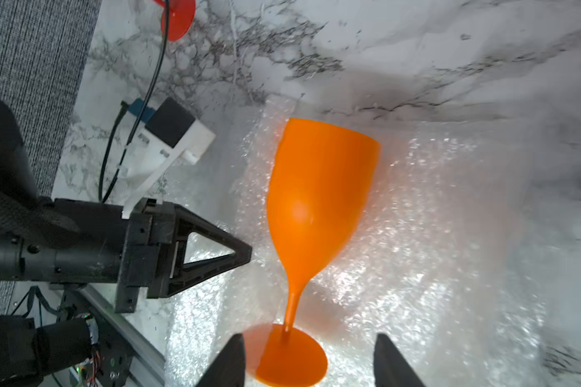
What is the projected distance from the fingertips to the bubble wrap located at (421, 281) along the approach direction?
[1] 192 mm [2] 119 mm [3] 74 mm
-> 2
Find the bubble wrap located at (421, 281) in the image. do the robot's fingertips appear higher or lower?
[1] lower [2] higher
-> 1
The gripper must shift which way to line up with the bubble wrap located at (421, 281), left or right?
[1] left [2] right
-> 2
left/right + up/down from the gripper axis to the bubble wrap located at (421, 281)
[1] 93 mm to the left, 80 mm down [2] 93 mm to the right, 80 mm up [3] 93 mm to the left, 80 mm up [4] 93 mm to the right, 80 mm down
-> 4
